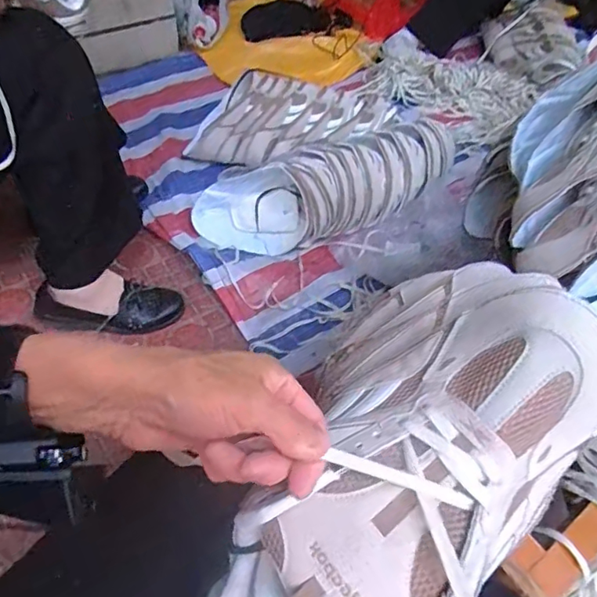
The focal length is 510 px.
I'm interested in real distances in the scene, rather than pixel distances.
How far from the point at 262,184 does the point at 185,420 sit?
0.872m

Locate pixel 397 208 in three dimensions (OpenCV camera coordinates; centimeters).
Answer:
(21.4, -19.5, 111.1)

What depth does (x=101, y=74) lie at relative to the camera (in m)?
1.381

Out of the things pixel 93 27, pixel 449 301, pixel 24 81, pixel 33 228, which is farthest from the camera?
pixel 93 27

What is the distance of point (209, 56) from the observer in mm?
1445

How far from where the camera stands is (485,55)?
1469 millimetres

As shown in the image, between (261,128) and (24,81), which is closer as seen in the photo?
(24,81)

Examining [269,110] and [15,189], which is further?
[269,110]

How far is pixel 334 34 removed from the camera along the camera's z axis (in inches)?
60.36

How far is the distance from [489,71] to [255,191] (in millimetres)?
836

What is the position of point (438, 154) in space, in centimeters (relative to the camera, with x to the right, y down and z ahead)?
(29.7, -30.5, 109.2)

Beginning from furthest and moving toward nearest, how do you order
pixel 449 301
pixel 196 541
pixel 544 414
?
pixel 196 541 > pixel 449 301 > pixel 544 414

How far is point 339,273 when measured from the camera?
104.7 centimetres

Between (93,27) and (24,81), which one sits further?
(93,27)

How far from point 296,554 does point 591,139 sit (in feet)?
1.413

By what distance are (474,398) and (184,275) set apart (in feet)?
2.853

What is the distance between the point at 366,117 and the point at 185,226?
0.467 metres

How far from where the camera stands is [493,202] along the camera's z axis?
0.672 meters

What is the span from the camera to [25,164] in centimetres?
74.1

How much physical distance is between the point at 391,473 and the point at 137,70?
56.42 inches

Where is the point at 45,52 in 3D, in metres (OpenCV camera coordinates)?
(-0.353, -0.343, 0.717)

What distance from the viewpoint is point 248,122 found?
114.8 centimetres

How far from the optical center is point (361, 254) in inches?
41.67
